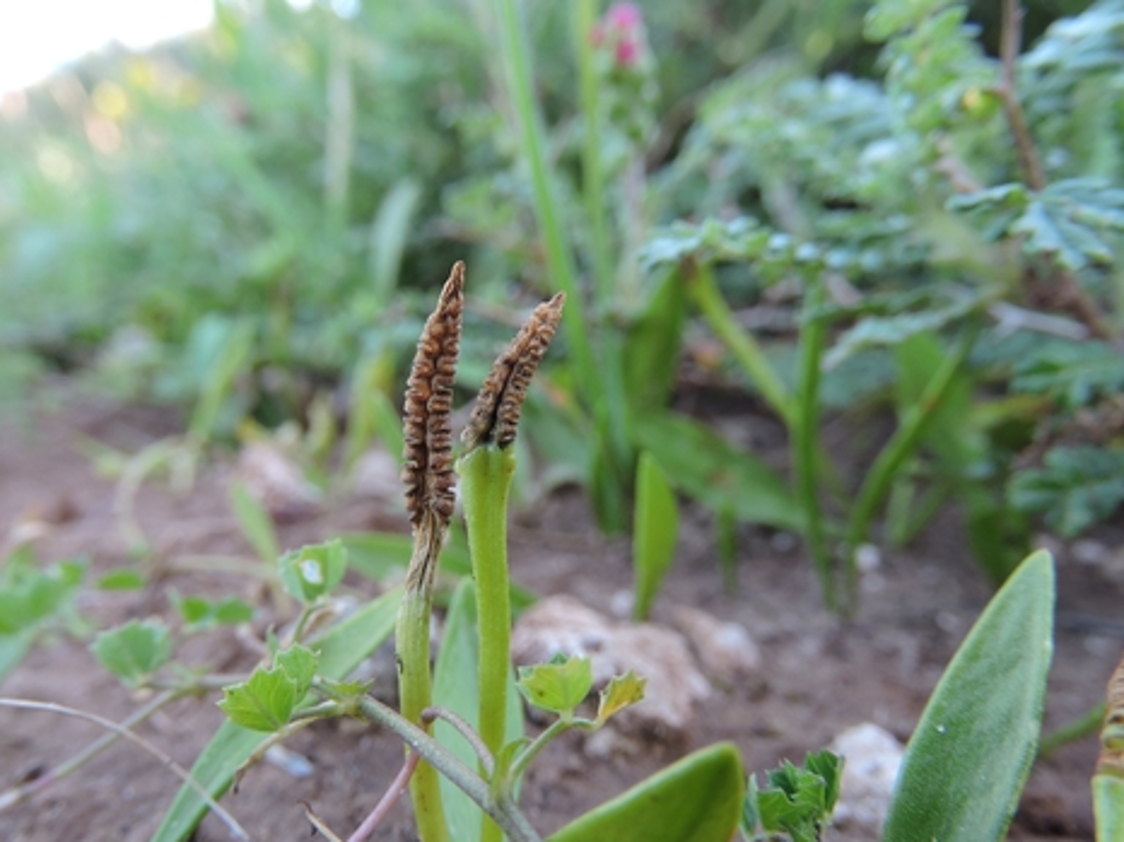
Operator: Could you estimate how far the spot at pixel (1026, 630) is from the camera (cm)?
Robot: 11.2 centimeters
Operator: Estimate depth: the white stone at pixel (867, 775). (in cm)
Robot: 14.9 centimeters
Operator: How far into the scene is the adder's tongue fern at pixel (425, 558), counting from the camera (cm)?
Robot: 10.6 centimeters
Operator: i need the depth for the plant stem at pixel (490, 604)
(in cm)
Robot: 10.8 centimeters
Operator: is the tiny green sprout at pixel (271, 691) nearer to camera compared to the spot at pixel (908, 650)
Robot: yes
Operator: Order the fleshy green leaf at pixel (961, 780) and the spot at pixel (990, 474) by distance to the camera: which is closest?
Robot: the fleshy green leaf at pixel (961, 780)
